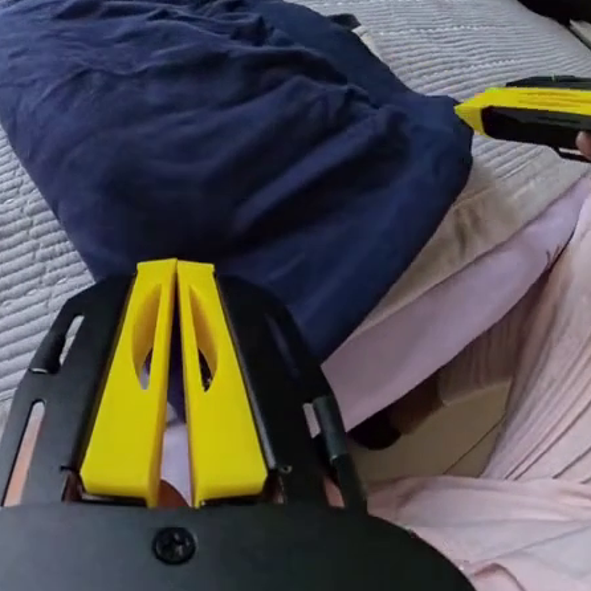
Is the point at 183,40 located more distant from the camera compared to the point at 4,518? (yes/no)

yes

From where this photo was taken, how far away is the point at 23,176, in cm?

19.7 cm

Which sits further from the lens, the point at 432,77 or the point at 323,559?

the point at 432,77

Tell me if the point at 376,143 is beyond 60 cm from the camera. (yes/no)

no

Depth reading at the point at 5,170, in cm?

19.5 cm

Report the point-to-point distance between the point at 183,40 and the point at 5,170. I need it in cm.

16.4 cm

